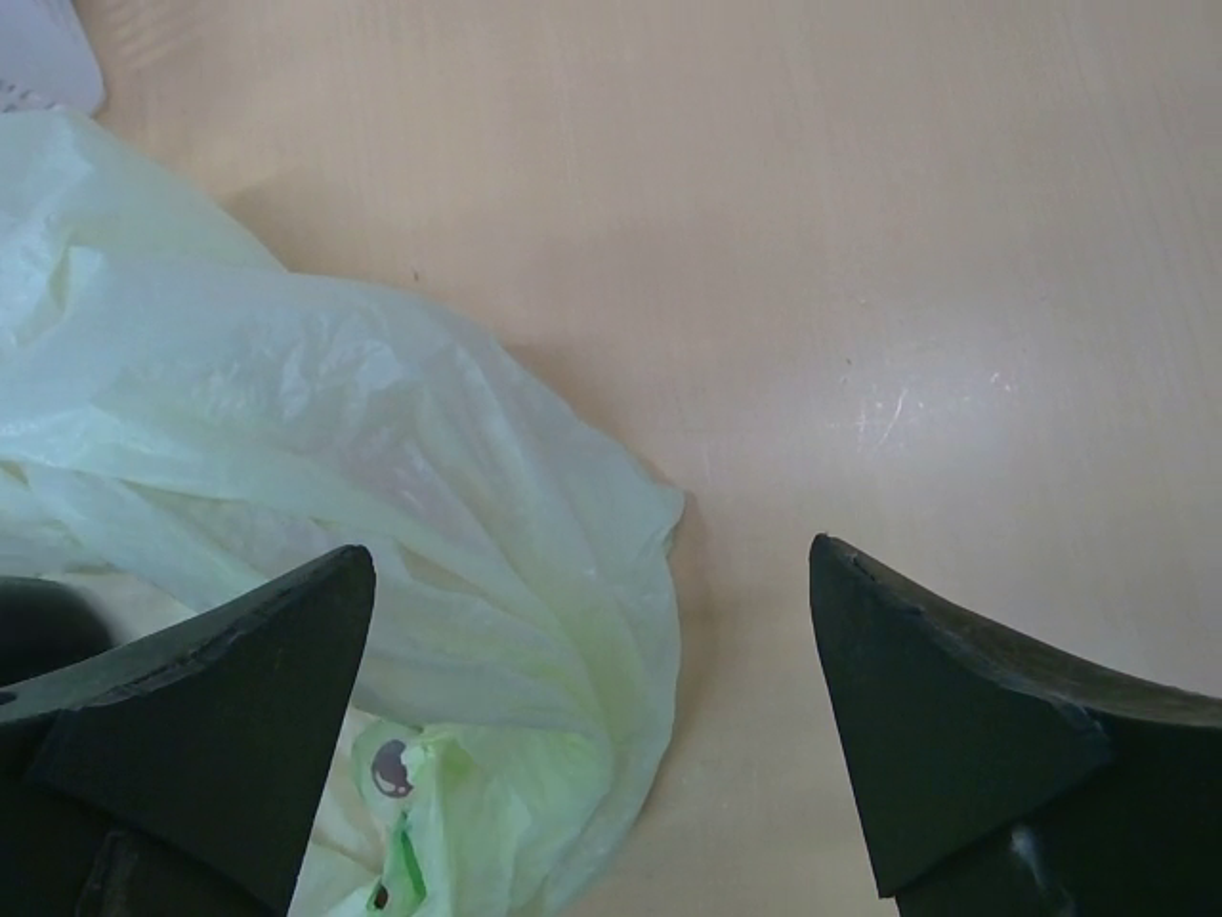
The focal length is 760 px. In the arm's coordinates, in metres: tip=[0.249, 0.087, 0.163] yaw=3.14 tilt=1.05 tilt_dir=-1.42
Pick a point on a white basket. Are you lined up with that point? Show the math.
White basket: pixel (48, 65)
Going straight down, the gripper lands at: (699, 569)
Gap right in the image ≈ -0.278 m
Gap up in the image ≈ 0.227 m
Image right, in the arm's axes = (cos(yaw), sin(yaw)) = (cos(3.14), sin(3.14)) = (-1.000, 0.002)
Image up, in the arm's axes = (-sin(yaw), cos(yaw)) = (-0.002, -1.000)
Move = gap right · image right + gap up · image up = -0.278 · (-1.000, 0.002) + 0.227 · (-0.002, -1.000) = (0.278, -0.228) m
Target = tip + move = (0.249, 0.087) + (0.278, -0.228) = (0.527, -0.141) m
Distance to move = √(0.278² + (-0.228)²) = 0.360 m
Lined up (within 0.02 m)? 0.360 ≥ 0.02, so no
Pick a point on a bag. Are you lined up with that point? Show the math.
Bag: pixel (218, 415)
Going straight down, the gripper lands at: (699, 569)
Gap right in the image ≈ -0.109 m
Gap up in the image ≈ 0.041 m
Image right, in the arm's axes = (cos(yaw), sin(yaw)) = (cos(3.14), sin(3.14)) = (-1.000, 0.002)
Image up, in the arm's axes = (-sin(yaw), cos(yaw)) = (-0.002, -1.000)
Move = gap right · image right + gap up · image up = -0.109 · (-1.000, 0.002) + 0.041 · (-0.002, -1.000) = (0.109, -0.041) m
Target = tip + move = (0.249, 0.087) + (0.109, -0.041) = (0.358, 0.046) m
Distance to move = √(0.109² + (-0.041)²) = 0.116 m
Lined up (within 0.02 m)? 0.116 ≥ 0.02, so no
